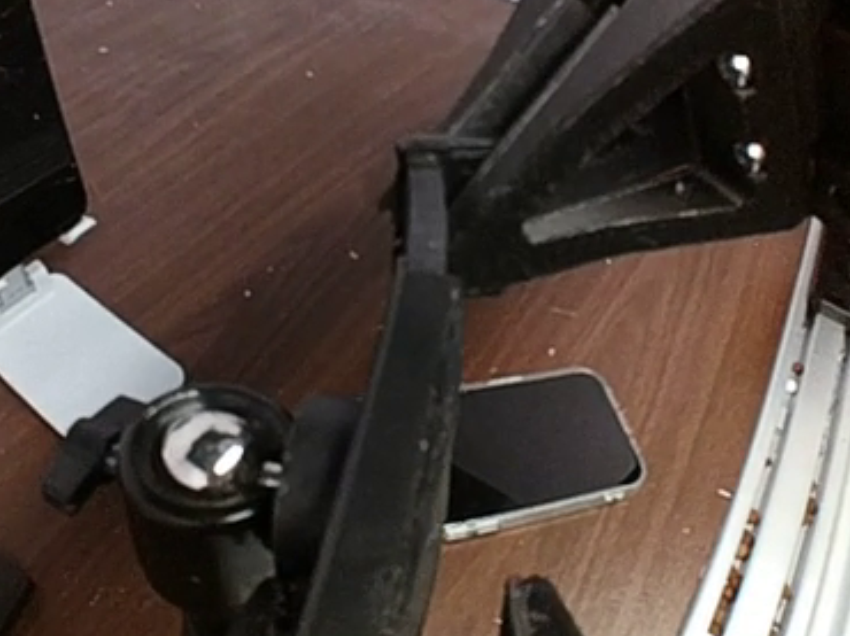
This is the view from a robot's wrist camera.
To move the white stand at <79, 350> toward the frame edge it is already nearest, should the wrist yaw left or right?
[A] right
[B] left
A
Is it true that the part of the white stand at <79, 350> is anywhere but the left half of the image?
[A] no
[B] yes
A
